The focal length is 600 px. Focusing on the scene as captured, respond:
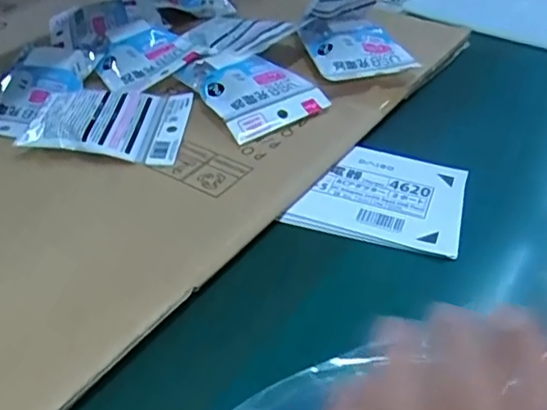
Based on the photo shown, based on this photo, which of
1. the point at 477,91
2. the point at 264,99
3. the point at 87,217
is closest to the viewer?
the point at 264,99

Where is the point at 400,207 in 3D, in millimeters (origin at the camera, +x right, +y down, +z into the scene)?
(99, 2, 466)

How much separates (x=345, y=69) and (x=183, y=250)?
9.33 inches

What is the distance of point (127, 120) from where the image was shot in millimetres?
526

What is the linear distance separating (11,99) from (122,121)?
0.129m

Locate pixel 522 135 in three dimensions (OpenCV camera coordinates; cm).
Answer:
(33.6, -9.4, 80.3)

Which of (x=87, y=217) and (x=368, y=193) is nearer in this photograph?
(x=368, y=193)

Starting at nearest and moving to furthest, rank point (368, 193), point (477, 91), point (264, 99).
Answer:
1. point (368, 193)
2. point (264, 99)
3. point (477, 91)

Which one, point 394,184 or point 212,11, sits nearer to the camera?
point 394,184

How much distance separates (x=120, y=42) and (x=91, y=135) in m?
0.167

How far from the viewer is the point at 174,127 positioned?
0.526 m

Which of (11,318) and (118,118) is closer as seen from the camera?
(118,118)

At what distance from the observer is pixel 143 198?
568 millimetres

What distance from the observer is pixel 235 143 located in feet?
1.678

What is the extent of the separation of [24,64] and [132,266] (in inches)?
8.91

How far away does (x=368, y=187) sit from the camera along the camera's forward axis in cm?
48.6

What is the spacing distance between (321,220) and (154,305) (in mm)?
237

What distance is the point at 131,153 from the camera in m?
0.497

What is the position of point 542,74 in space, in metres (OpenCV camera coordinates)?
(0.304, -0.147, 0.672)

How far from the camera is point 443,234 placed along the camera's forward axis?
442 mm

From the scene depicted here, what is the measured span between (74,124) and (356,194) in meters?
0.240

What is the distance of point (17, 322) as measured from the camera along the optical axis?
610mm

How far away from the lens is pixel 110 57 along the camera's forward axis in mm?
612
